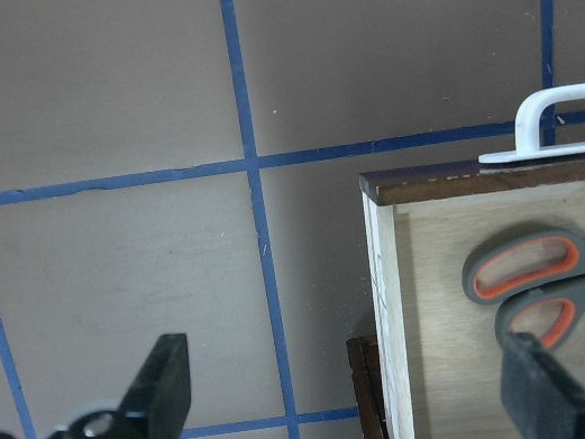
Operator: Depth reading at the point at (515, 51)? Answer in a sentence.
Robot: Judging by eye, the point at (515, 51) is 39.6 cm from the camera.
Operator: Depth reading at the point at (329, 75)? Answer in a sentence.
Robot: Judging by eye, the point at (329, 75) is 40.2 cm from the camera.
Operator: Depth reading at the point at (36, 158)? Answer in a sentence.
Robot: Judging by eye, the point at (36, 158) is 41.9 cm from the camera.
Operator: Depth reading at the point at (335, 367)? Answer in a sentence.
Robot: Judging by eye, the point at (335, 367) is 46.2 cm from the camera.
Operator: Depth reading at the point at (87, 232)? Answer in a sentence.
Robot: Judging by eye, the point at (87, 232) is 43.4 cm from the camera.
